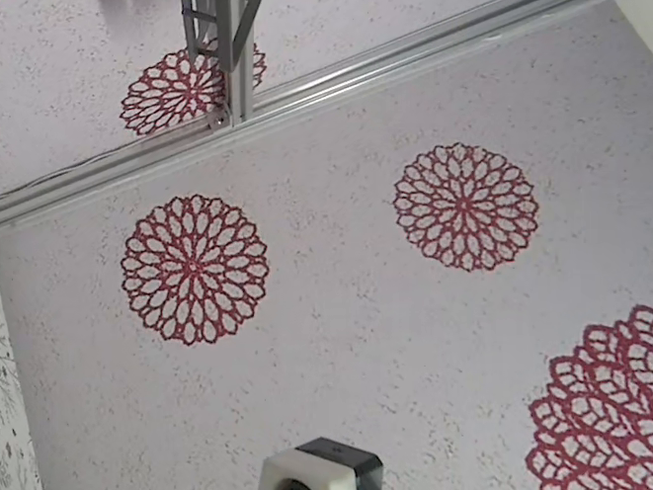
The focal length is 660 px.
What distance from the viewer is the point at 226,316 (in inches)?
36.81

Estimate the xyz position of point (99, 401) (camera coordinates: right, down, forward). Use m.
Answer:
(-0.305, 0.204, 0.873)

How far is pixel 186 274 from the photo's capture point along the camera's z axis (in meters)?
0.943

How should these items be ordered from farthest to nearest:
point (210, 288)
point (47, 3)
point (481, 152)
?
point (481, 152), point (210, 288), point (47, 3)

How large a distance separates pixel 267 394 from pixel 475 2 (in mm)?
591

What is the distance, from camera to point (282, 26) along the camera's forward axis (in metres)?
0.881

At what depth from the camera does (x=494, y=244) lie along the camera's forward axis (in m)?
1.011

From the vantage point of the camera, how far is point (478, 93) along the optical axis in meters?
1.076

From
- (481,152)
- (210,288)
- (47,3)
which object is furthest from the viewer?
(481,152)

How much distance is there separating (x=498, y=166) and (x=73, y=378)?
0.642m

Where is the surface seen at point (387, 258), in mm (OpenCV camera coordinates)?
(67, 16, 988)

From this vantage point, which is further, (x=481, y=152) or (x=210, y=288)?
(x=481, y=152)

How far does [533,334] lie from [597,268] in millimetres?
115

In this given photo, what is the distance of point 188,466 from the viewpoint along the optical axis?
0.870 metres

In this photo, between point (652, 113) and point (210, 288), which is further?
point (652, 113)

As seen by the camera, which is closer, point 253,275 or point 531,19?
point 253,275

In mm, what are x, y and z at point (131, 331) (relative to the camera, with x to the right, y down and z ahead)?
(-269, 116, 907)

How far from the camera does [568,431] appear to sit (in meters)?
0.951

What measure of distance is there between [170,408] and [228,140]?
0.375 metres

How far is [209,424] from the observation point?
0.890m

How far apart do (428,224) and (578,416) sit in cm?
26.8

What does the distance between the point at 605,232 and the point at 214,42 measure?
0.587 meters

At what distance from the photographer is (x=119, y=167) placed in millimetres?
952
